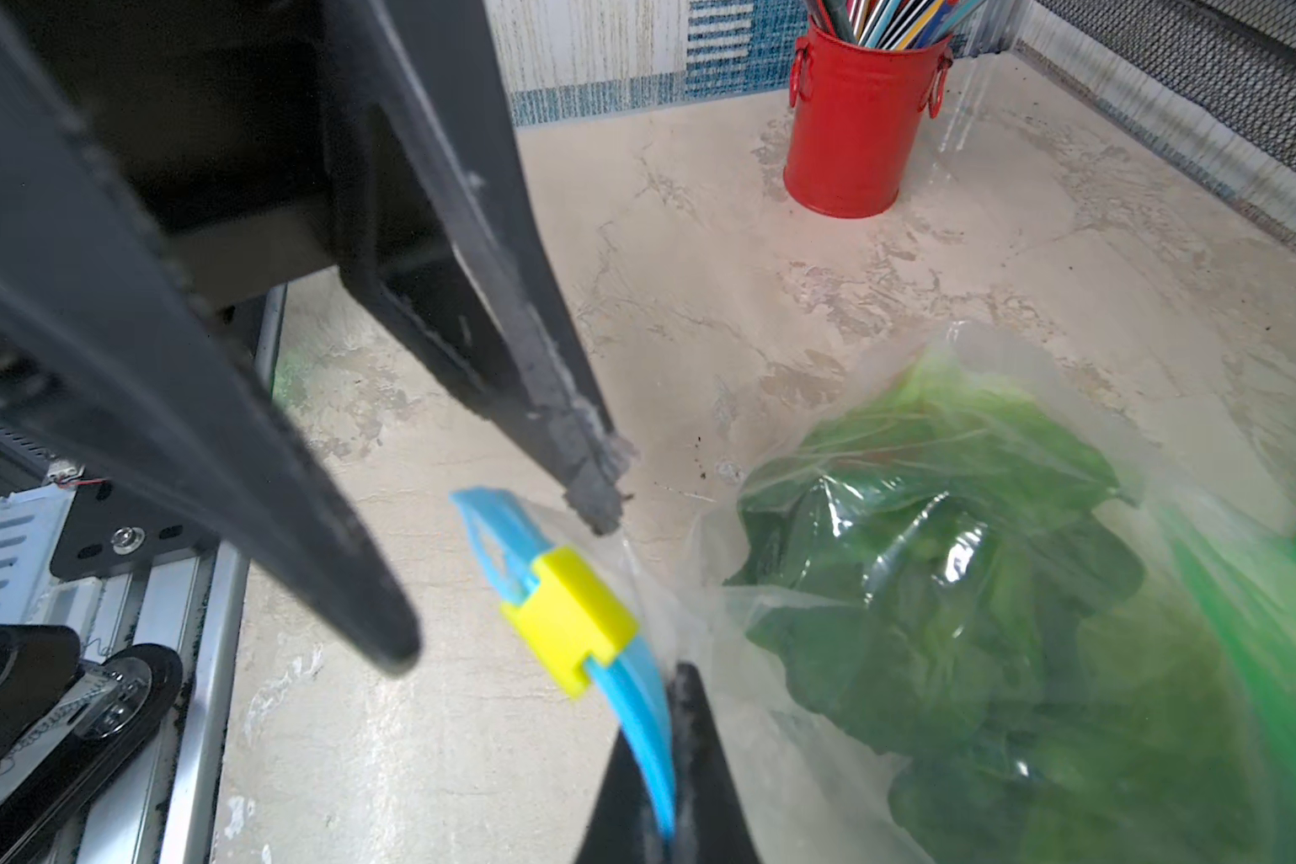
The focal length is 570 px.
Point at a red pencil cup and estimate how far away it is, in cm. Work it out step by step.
Pixel: (861, 92)
Opposite edges: (854, 217), (872, 50)
Size in the image = sqrt((872 - 854)^2 + (217 - 50)^2) = 168 px
True size ≈ 11.1 cm
Distance from the camera = focal length * true size / size in the image = 570 * 11.1 / 168 = 37.7 cm
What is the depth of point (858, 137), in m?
0.395
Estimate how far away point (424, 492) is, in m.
0.304
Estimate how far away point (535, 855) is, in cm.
21.5
